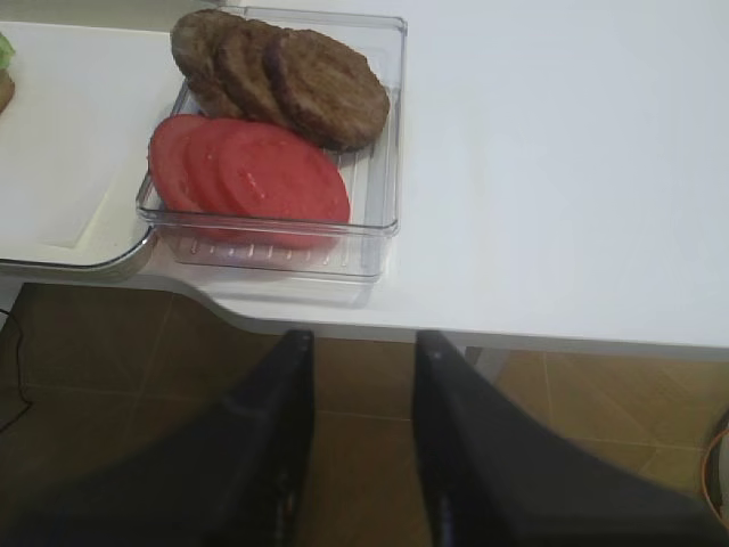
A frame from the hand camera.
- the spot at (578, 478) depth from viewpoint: 0.062 m.
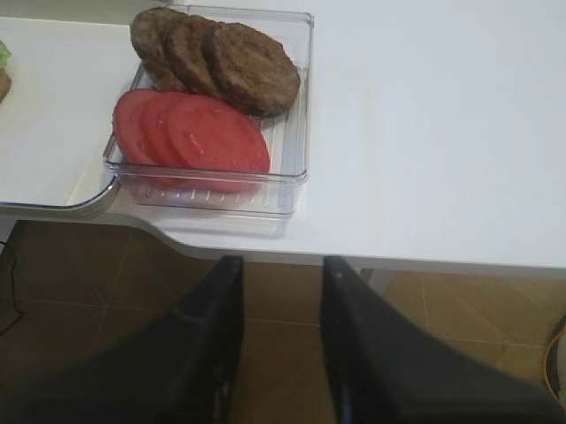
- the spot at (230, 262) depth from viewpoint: 0.113 m.
